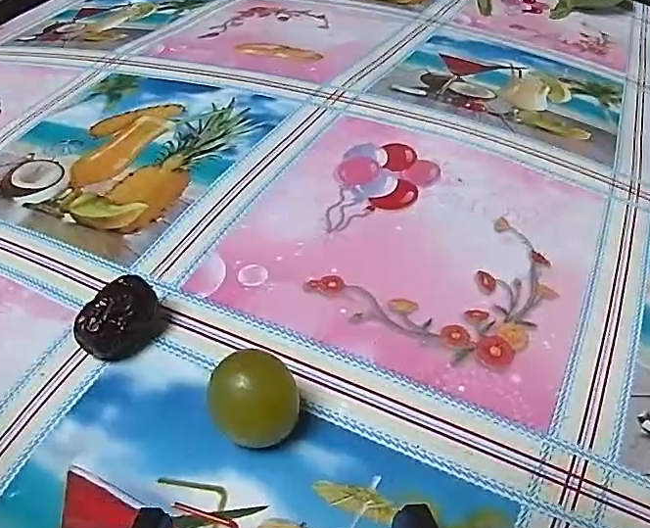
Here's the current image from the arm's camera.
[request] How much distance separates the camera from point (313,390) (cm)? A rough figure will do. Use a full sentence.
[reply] Seen from the camera, point (313,390) lies at a depth of 17 cm.
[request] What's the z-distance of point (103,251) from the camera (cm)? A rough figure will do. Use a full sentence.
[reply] The z-distance from the camera to point (103,251) is 21 cm.
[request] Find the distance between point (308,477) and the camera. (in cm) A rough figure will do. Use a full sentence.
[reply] From the lens, point (308,477) is about 15 cm away.
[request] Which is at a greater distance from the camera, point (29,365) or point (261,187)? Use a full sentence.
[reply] Looking at point (29,365) and point (261,187), the one further back is point (261,187).
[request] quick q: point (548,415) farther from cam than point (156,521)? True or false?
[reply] True.
